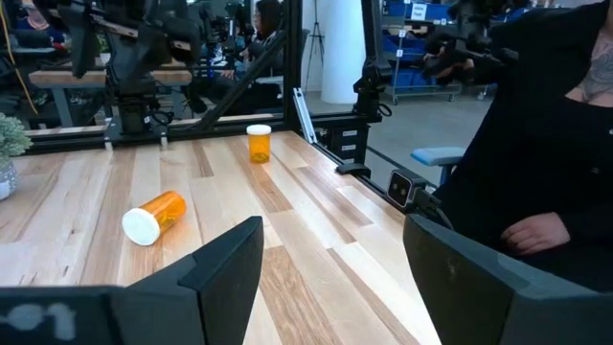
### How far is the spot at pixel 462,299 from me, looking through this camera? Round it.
7 cm

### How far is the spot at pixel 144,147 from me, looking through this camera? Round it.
67 cm

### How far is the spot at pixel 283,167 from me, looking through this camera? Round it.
60 cm

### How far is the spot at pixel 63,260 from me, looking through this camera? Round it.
34 cm

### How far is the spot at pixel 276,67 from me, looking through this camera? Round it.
76 cm

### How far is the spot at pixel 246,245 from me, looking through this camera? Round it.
9 cm

